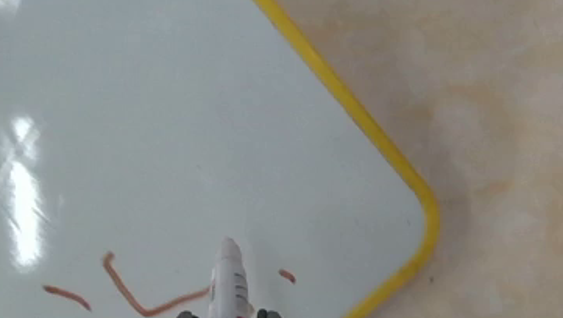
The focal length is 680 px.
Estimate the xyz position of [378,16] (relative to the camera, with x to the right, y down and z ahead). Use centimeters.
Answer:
(5.2, -7.6, 37.7)

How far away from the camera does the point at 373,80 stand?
1.170 ft

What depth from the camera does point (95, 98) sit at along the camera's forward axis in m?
0.240

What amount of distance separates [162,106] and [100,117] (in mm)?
23

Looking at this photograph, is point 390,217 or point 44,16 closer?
point 44,16

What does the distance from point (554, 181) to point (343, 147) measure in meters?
0.097

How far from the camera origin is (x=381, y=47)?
1.196 feet

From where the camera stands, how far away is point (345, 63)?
0.371m

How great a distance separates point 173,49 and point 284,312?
10.9 centimetres

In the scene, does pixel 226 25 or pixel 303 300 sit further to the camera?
pixel 303 300

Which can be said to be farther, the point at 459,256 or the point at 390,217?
the point at 459,256

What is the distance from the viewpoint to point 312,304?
0.870 feet

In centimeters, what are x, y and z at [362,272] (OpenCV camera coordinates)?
(3.2, 4.5, 26.6)

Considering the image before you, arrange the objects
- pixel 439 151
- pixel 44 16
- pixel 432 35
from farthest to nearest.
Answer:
pixel 432 35 > pixel 439 151 > pixel 44 16

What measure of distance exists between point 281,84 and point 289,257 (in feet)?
0.217

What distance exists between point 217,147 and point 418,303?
4.42 inches

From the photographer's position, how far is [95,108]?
0.240 m

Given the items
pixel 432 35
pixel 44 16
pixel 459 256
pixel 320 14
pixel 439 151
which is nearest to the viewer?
pixel 44 16

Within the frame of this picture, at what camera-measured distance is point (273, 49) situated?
0.245 meters

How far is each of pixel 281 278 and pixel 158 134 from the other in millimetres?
73

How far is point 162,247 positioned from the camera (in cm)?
25.3

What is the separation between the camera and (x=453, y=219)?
0.300 m

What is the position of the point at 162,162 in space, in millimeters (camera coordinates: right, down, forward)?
(-44, 2, 247)
